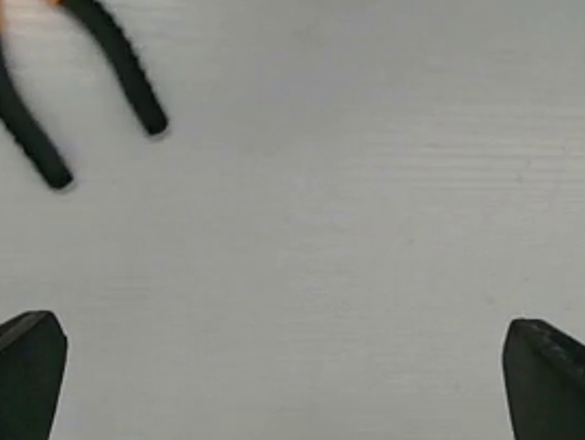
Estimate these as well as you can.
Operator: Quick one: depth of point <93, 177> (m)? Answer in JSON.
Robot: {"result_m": 0.320}
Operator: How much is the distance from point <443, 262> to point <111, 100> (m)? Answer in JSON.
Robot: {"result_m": 0.147}
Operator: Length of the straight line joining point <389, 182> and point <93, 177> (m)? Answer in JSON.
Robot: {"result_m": 0.116}
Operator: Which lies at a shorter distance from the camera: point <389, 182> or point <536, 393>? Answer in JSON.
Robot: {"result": "point <536, 393>"}
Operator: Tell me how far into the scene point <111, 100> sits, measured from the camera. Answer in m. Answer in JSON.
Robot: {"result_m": 0.320}
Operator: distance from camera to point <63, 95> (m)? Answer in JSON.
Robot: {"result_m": 0.317}
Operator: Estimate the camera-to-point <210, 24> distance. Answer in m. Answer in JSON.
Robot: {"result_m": 0.326}
